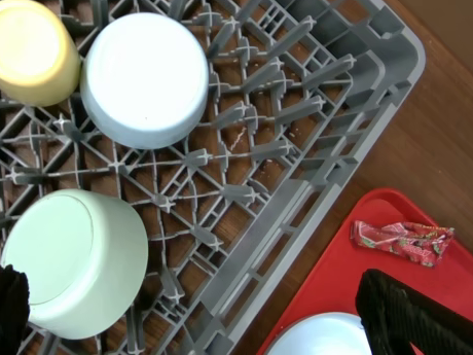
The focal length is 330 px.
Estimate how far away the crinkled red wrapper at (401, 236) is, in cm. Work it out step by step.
Real span ~ 4.0 cm
Endpoints: (399, 255), (403, 222)
Apparent span = sqrt((403 - 399)**2 + (255 - 222)**2) = 33 px
Depth = focal length * real span / apparent span = 330 * 4.0 / 33 = 40.0 cm
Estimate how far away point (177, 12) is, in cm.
32.6
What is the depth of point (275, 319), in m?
0.38
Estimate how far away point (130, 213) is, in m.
0.27
